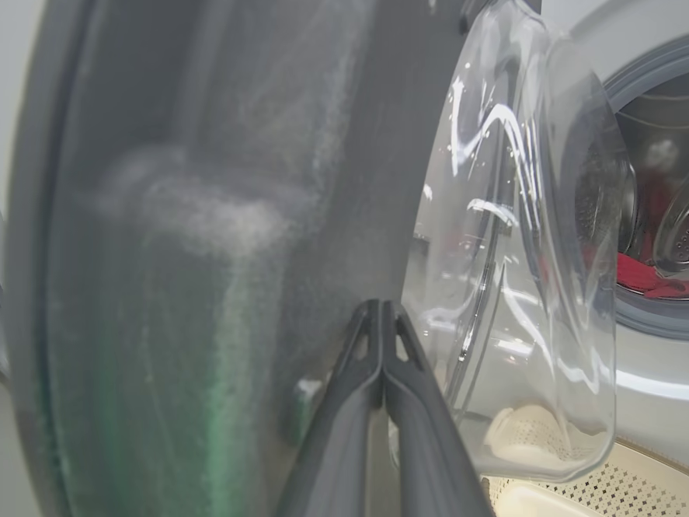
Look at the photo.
Check whether the distance from the camera to the spot at pixel (x=610, y=51) is below 8 inches.
nope

The spot at pixel (x=648, y=329) — depth, in inches?
roughly 16.5 inches

Give me the depth of the spot at pixel (x=631, y=498). Measure in inches.
roughly 18.1 inches

